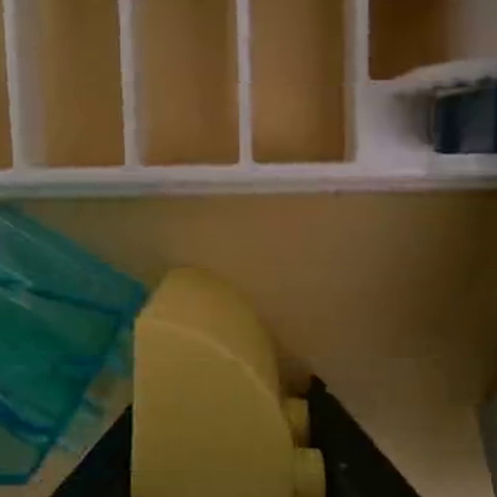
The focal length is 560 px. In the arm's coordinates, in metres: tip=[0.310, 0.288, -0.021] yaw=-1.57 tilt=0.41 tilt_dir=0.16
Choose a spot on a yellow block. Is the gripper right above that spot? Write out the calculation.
Yellow block: pixel (209, 443)
Where the gripper would land: (231, 428)
Error right in the image: about -0.001 m
Error up in the image: about 0.009 m (as if seen from straight overhead; perspective puts the point's pixel below the landing spot)
Image right, in the arm's axes = (cos(yaw), sin(yaw)) = (cos(-1.57), sin(-1.57)) = (0.001, -1.000)
Image up, in the arm's axes = (-sin(yaw), cos(yaw)) = (1.000, 0.001)
Move = error right * image right + error up * image up = -0.001 * (0.001, -1.000) + 0.009 * (1.000, 0.001) = (0.009, 0.001) m
Goal = tip + move = (0.310, 0.288) + (0.009, 0.001) = (0.319, 0.289) m
Distance to move = sqrt(0.009^2 + 0.001^2) = 0.009 m
Lined up (within 0.02 m)? 0.009 < 0.02, so yes
